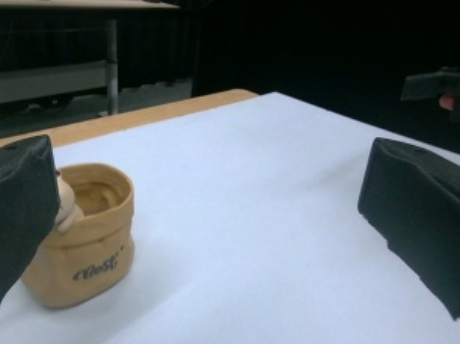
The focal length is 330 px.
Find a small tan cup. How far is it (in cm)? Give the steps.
Pixel: (82, 263)
Edges: (63, 307), (113, 168)
Apparent span = sqrt((113 - 63)^2 + (307 - 168)^2) = 148 px
Actual span ≈ 10.4 cm
Depth = focal length * actual span / apparent span = 330 * 10.4 / 148 = 23.2 cm
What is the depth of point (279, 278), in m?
0.275
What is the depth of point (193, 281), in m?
0.264
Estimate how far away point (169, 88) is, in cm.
277.3
